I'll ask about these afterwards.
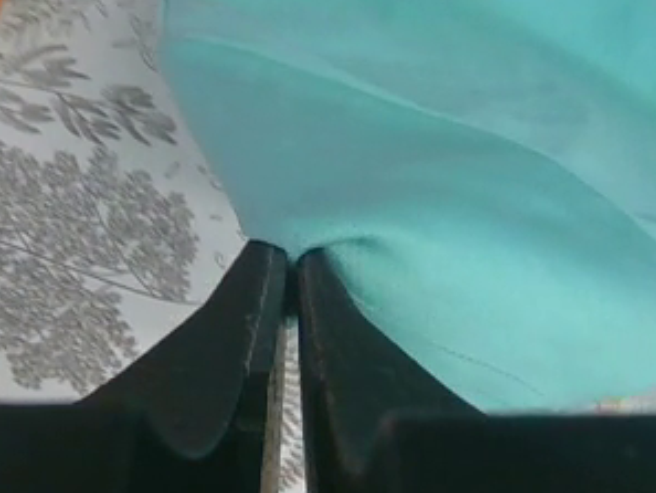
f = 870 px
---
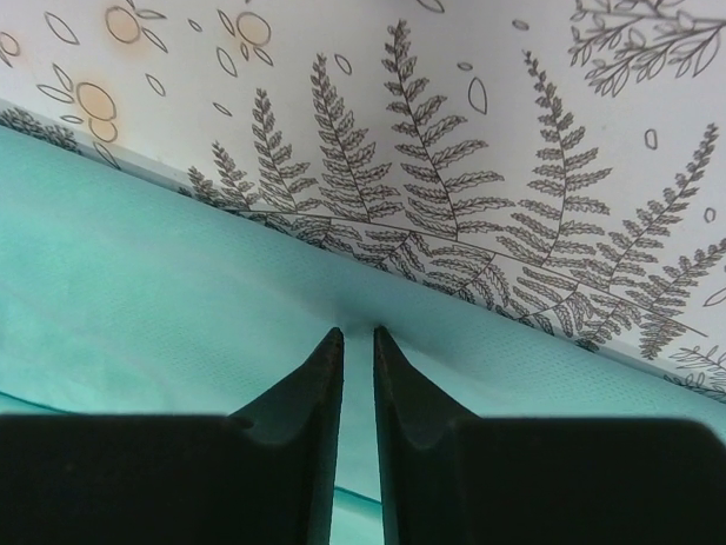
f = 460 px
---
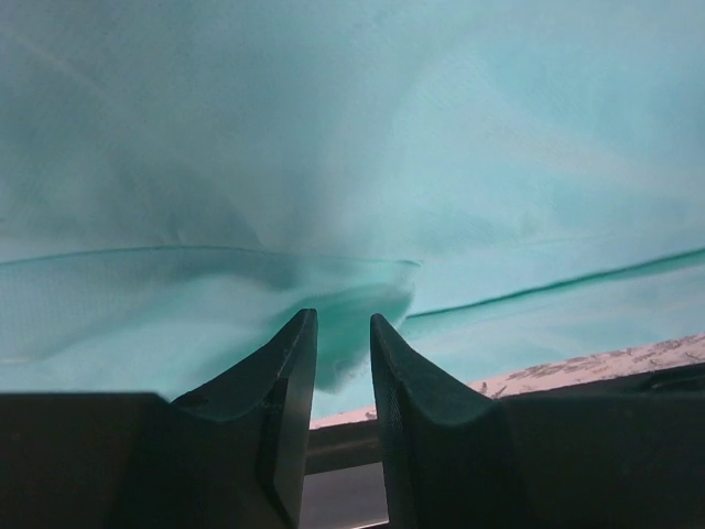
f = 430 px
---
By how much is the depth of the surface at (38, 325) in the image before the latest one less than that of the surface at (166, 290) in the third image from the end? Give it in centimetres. 16.1 cm
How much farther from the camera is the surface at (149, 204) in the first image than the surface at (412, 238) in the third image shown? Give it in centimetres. 18.3 cm
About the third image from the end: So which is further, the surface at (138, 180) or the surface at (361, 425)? the surface at (138, 180)
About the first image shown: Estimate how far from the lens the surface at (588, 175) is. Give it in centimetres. 31.7 cm
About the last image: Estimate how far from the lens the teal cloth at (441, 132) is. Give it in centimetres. 12.9 cm
